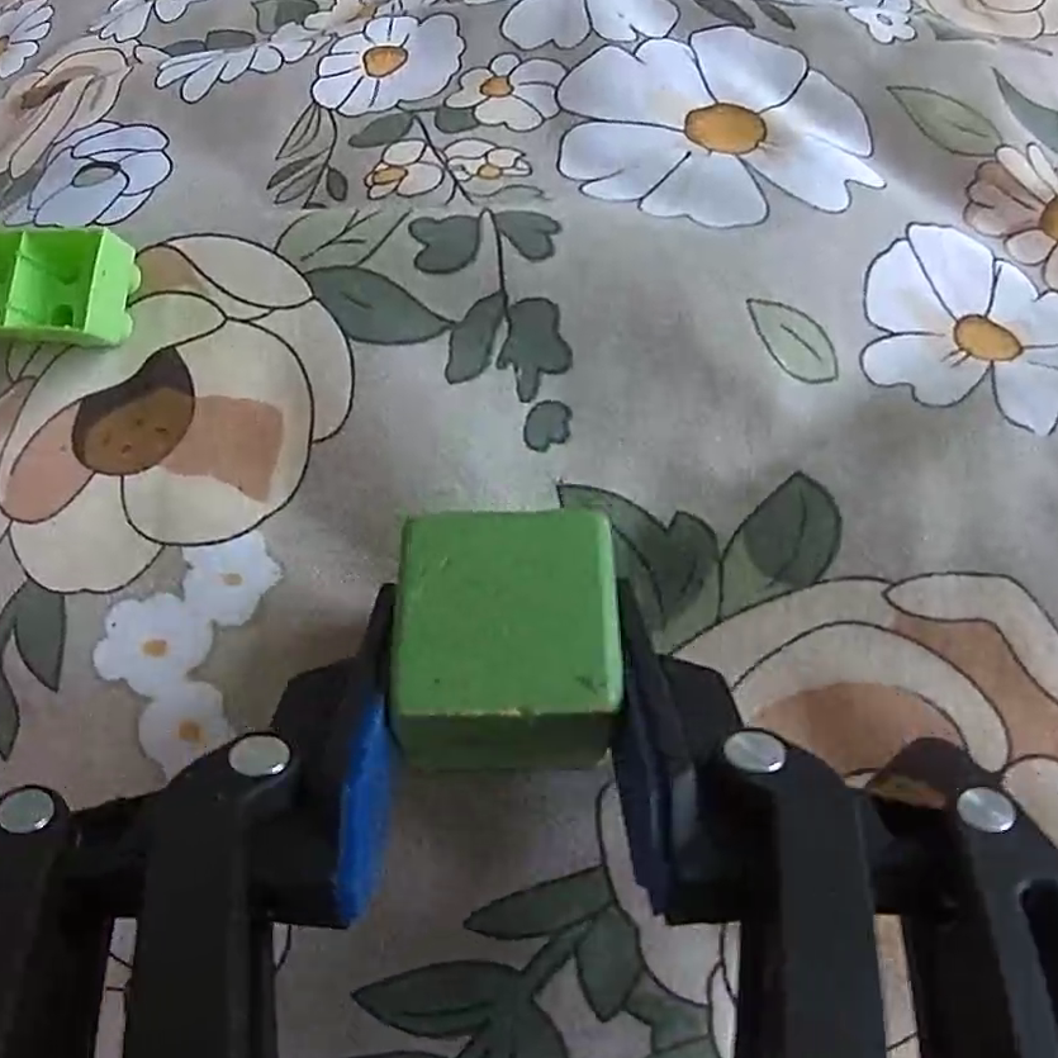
| depth at the green cube near [507, 641] | 9.4 cm |
| the green cube near [507, 641] real width | 2.8 cm |
